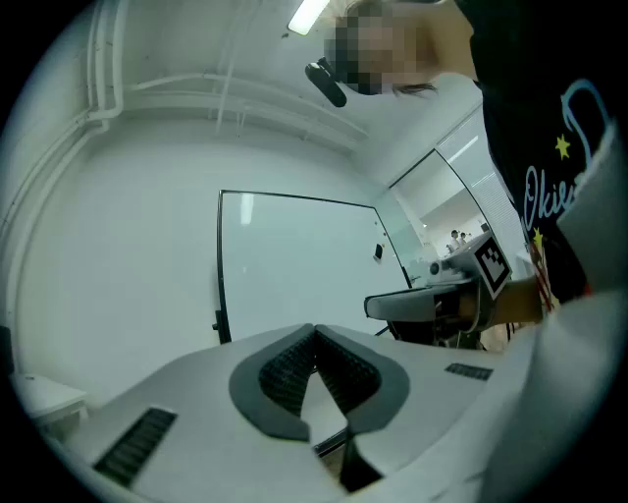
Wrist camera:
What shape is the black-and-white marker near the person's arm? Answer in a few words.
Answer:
Roughly square
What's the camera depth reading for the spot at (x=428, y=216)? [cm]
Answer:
176.6
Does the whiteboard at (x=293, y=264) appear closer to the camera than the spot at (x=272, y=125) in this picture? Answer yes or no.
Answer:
yes
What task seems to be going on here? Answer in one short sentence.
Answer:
It's not clear, but a person seems to be handling gripper equipment with nothing held in the jaws.
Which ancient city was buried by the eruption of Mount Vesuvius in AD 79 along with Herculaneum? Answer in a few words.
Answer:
Pompeii
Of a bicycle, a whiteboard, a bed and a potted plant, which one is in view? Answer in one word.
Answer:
Whiteboard
